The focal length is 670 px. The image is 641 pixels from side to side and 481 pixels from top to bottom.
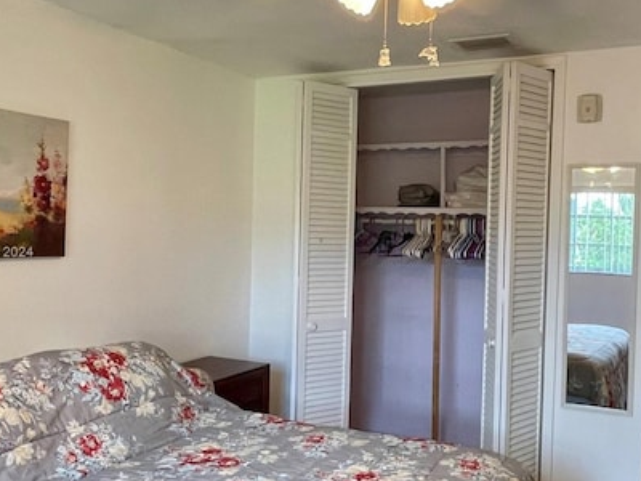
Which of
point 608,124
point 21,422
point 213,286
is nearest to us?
point 21,422

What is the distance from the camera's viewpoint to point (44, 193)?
9.05 feet

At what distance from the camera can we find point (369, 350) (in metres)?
4.51

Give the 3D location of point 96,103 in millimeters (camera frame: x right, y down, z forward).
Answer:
(-994, -609, 3033)

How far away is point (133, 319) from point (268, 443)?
3.80ft

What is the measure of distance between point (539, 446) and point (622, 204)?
1288mm

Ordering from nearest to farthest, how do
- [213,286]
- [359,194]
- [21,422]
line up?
[21,422], [213,286], [359,194]

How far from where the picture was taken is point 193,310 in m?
3.67

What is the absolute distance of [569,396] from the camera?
3.33m

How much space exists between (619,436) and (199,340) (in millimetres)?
2222

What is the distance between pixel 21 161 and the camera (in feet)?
8.73

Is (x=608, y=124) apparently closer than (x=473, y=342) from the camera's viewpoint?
Yes

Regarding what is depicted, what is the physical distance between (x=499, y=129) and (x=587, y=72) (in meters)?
0.51

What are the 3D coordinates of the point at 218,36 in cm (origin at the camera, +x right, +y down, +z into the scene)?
(-47, -95, 317)

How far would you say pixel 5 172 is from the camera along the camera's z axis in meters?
2.60

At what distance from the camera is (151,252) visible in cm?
336

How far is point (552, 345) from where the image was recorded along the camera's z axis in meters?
3.37

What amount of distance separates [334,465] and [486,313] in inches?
56.1

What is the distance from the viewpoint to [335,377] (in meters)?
3.85

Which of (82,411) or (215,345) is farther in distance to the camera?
(215,345)

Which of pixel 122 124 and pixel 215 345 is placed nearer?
pixel 122 124

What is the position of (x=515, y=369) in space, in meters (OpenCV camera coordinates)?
(0.95, 0.63, 3.24)

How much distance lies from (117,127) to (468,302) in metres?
2.32
